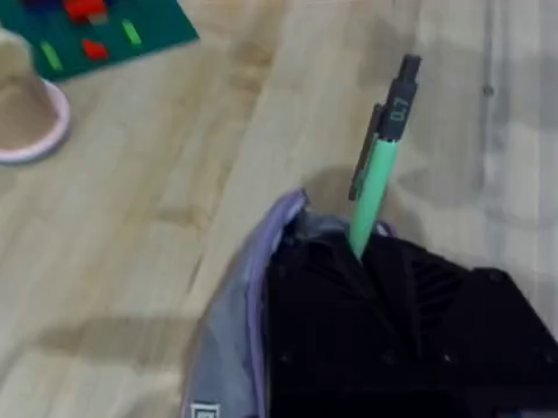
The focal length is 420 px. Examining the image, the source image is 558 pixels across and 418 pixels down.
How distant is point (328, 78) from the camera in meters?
0.423

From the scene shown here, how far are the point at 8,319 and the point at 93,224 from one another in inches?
3.38

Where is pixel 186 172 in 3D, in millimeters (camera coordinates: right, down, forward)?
(-78, -31, 352)

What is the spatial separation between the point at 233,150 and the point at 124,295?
0.151m

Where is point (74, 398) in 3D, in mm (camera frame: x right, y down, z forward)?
(-134, 125, 270)

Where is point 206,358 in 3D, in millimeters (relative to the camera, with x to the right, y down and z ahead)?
(-42, 86, 242)

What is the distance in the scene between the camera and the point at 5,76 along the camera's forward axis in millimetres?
264

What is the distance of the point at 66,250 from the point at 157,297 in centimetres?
7.7

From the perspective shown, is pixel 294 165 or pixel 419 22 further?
pixel 419 22

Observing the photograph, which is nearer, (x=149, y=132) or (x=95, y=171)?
(x=95, y=171)

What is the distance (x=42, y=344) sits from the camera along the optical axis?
27.8cm

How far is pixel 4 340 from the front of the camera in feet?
0.899

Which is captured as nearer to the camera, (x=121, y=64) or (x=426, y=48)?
(x=121, y=64)

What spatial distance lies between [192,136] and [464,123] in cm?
27.0

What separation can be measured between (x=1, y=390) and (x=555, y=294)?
43.4 centimetres

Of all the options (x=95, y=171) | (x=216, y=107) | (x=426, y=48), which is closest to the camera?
(x=95, y=171)

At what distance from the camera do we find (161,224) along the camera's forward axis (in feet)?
1.079

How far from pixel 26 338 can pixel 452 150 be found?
394 millimetres

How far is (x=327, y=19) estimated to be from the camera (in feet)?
1.500

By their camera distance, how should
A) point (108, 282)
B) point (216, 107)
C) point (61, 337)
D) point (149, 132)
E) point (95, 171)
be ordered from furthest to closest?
point (216, 107) → point (149, 132) → point (95, 171) → point (108, 282) → point (61, 337)

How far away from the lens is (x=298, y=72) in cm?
41.9

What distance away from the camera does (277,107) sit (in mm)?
397

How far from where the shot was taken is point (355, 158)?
0.391 meters
